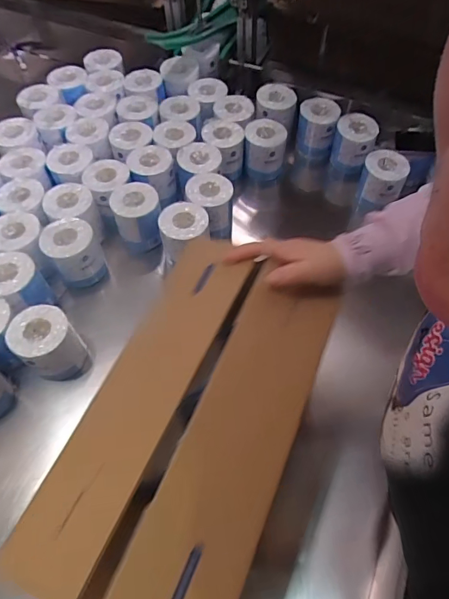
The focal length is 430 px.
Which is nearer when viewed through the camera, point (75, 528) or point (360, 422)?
point (75, 528)

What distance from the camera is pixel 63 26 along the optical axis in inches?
58.17

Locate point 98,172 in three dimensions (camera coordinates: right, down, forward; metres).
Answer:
(-0.279, -0.284, 1.007)

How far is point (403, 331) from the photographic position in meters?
1.385

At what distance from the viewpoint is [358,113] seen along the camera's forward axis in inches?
44.89

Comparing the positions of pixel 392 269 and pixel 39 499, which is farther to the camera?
pixel 392 269

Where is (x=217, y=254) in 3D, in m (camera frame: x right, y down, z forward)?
(-0.007, -0.055, 0.536)

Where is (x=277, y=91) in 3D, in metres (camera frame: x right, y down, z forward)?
(0.149, -0.574, 1.207)

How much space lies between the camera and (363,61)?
3.748 feet

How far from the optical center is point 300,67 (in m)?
1.180

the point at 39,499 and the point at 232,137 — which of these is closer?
the point at 39,499

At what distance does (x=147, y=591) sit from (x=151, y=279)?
70.4 cm

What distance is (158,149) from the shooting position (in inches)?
41.23

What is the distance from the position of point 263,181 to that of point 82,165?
1.461 feet

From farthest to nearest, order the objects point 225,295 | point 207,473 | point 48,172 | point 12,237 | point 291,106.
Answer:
point 291,106 > point 48,172 > point 12,237 > point 225,295 > point 207,473

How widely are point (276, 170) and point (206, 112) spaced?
239 millimetres

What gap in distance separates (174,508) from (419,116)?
1121 millimetres

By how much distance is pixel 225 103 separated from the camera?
3.901 ft

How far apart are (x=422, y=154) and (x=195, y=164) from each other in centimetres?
55.5

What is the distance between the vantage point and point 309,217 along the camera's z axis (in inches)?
50.62

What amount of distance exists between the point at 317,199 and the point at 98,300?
69.8cm

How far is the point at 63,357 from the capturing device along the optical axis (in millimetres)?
777

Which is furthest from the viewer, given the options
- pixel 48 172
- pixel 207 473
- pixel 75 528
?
pixel 48 172
